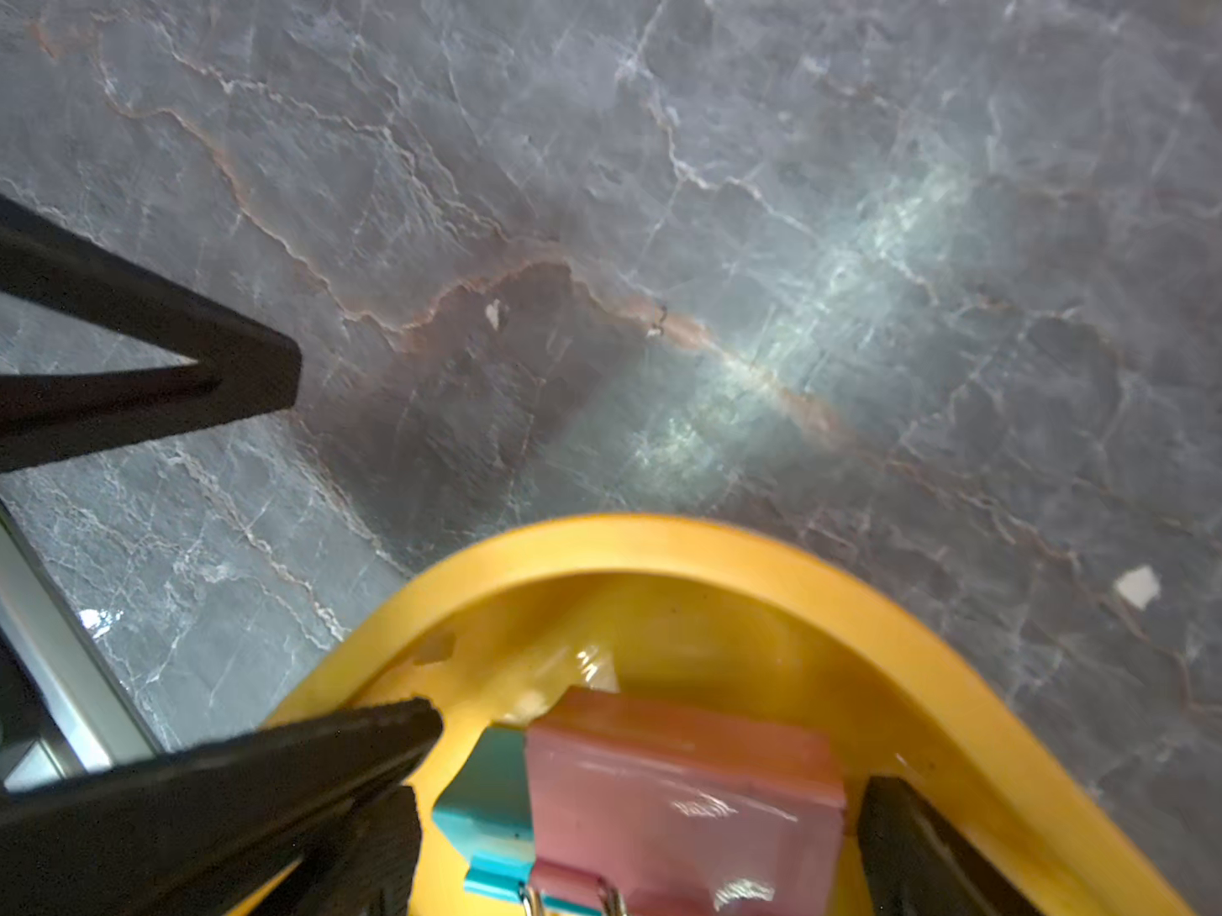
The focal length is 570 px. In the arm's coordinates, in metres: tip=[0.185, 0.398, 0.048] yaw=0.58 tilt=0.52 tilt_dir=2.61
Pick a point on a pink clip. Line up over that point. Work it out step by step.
Pink clip: at (685, 813)
Spot straight below the gripper: (634, 819)
Error right in the picture ≈ 0.009 m
Error up in the picture ≈ 0.003 m
Picture right, in the arm's axes = (cos(yaw), sin(yaw)) = (cos(0.58), sin(0.58)) = (0.836, 0.548)
Picture up, in the arm's axes = (-sin(yaw), cos(yaw)) = (-0.548, 0.836)
Move = error right · picture right + error up · picture up = 0.009 · (0.836, 0.548) + 0.003 · (-0.548, 0.836) = (0.006, 0.007) m
Goal = tip + move = (0.185, 0.398) + (0.006, 0.007) = (0.191, 0.405) m
Length of the move = √(0.006² + 0.007²) = 0.009 m
Already lined up (within 0.02 m)? 0.009 < 0.02, so yes
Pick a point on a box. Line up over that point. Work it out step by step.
Box: at (647, 535)
Spot straight below the gripper: (634, 819)
Error right in the picture ≈ 0.009 m
Error up in the picture ≈ 0.047 m
Picture right, in the arm's axes = (cos(yaw), sin(yaw)) = (cos(0.58), sin(0.58)) = (0.836, 0.548)
Picture up, in the arm's axes = (-sin(yaw), cos(yaw)) = (-0.548, 0.836)
Move = error right · picture right + error up · picture up = 0.009 · (0.836, 0.548) + 0.047 · (-0.548, 0.836) = (-0.018, 0.044) m
Goal = tip + move = (0.185, 0.398) + (-0.018, 0.044) = (0.167, 0.442) m
Length of the move = √((-0.018)² + 0.044²) = 0.048 m
Already lined up (within 0.02 m)? 0.048 ≥ 0.02, so no
